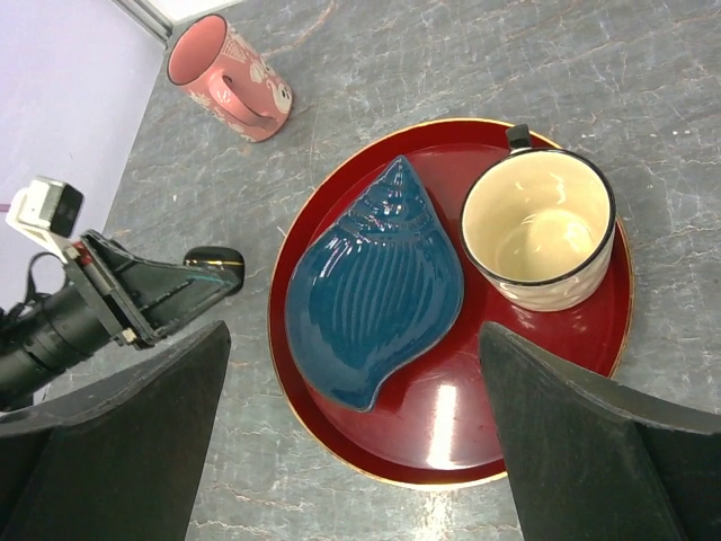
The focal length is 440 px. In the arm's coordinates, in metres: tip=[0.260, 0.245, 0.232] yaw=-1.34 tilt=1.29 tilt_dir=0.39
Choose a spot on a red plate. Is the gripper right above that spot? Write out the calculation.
Red plate: pixel (429, 431)
Going straight down, the gripper lands at: (498, 394)
Error right in the picture ≈ -0.055 m
Error up in the picture ≈ -0.024 m
Picture right, in the arm's axes = (cos(yaw), sin(yaw)) = (cos(-1.34), sin(-1.34)) = (0.229, -0.973)
Picture up, in the arm's axes = (-sin(yaw), cos(yaw)) = (0.973, 0.229)
Move = error right × picture right + error up × picture up = -0.055 × (0.229, -0.973) + (-0.024) × (0.973, 0.229) = (-0.036, 0.048) m
Goal = tip + move = (0.260, 0.245) + (-0.036, 0.048) = (0.224, 0.293) m
Distance to move = √((-0.036)² + 0.048²) = 0.060 m
Lined up (within 0.02 m)? 0.060 ≥ 0.02, so no
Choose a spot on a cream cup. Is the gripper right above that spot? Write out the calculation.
Cream cup: pixel (539, 211)
Going straight down, the gripper lands at: (498, 394)
Error right in the picture ≈ 0.052 m
Error up in the picture ≈ 0.120 m
Picture right, in the arm's axes = (cos(yaw), sin(yaw)) = (cos(-1.34), sin(-1.34)) = (0.229, -0.973)
Picture up, in the arm's axes = (-sin(yaw), cos(yaw)) = (0.973, 0.229)
Move = error right × picture right + error up × picture up = 0.052 × (0.229, -0.973) + 0.120 × (0.973, 0.229) = (0.129, -0.023) m
Goal = tip + move = (0.260, 0.245) + (0.129, -0.023) = (0.389, 0.222) m
Distance to move = √(0.129² + (-0.023)²) = 0.131 m
Lined up (within 0.02 m)? 0.131 ≥ 0.02, so no
